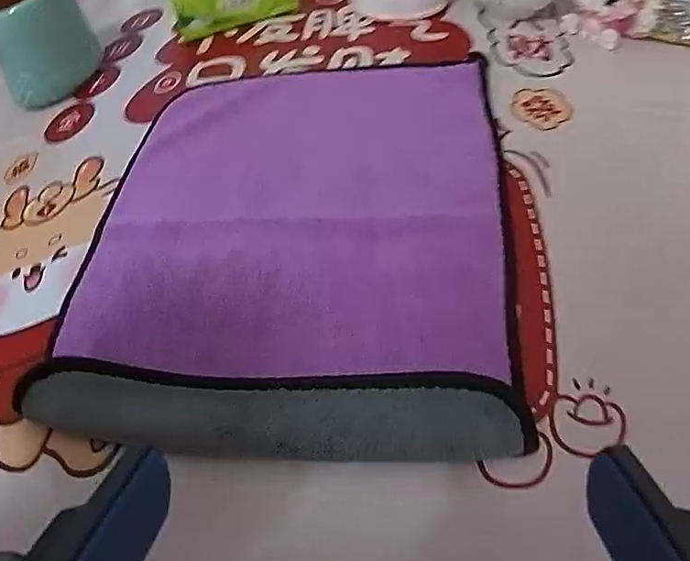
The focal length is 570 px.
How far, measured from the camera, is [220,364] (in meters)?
0.32

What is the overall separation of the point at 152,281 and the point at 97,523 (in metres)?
0.29

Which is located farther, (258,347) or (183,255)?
(183,255)

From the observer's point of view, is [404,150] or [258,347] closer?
[258,347]

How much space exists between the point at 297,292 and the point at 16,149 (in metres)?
0.37

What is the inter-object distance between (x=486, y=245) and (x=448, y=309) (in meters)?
0.05

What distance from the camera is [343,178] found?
393 millimetres

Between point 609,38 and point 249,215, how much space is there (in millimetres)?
387

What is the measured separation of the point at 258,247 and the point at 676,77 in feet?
1.38

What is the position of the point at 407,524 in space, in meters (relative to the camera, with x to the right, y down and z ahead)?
(0.029, 0.119, 0.254)

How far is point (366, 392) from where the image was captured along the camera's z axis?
28.0 cm

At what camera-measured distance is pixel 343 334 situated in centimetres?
31.9

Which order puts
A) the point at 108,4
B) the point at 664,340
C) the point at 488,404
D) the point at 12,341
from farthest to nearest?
1. the point at 108,4
2. the point at 12,341
3. the point at 664,340
4. the point at 488,404

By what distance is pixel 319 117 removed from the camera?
1.438 ft

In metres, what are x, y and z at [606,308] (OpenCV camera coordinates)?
(0.157, 0.016, 0.311)

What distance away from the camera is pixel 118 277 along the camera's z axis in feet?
1.19

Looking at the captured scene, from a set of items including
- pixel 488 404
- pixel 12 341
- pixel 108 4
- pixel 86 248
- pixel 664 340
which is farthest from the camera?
pixel 108 4

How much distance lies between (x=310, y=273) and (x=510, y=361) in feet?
0.44

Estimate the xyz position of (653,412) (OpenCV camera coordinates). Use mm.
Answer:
(169, 73, 269)

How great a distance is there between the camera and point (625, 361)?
0.29 meters

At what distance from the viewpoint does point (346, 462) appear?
10.91 inches

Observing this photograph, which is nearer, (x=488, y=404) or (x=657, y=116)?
(x=488, y=404)

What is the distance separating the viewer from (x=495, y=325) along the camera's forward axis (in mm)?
311
